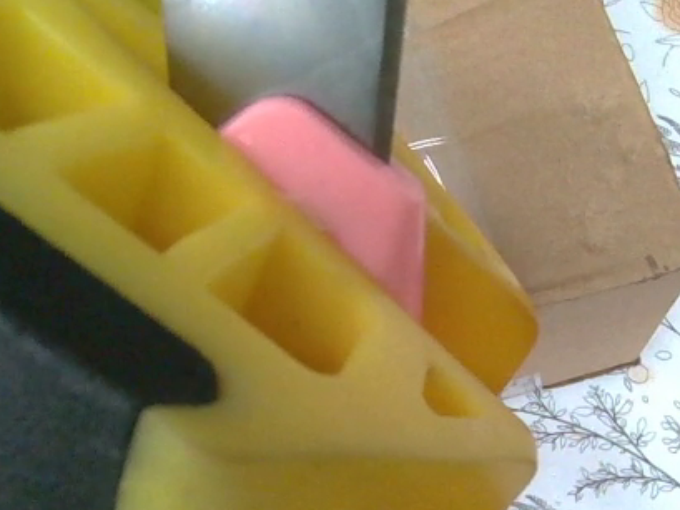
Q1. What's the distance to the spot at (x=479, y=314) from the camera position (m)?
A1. about 0.069 m

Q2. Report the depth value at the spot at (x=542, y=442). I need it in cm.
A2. about 30.7 cm

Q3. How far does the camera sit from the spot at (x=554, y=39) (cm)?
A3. about 18.5 cm

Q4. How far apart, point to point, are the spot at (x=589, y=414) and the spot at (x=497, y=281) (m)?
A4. about 0.264 m

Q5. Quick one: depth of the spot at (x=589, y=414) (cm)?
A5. about 30.5 cm

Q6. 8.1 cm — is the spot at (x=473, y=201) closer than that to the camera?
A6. no

